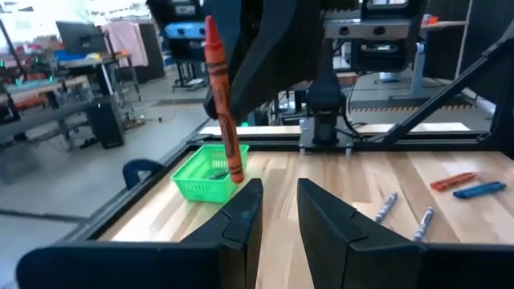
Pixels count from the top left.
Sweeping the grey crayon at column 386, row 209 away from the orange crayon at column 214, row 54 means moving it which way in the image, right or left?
right
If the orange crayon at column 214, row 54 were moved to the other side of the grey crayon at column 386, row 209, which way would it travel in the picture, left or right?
right
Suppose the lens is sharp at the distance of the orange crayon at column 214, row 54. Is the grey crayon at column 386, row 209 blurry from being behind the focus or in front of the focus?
behind the focus
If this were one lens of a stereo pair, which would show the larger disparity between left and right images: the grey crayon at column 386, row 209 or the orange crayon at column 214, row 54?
the orange crayon
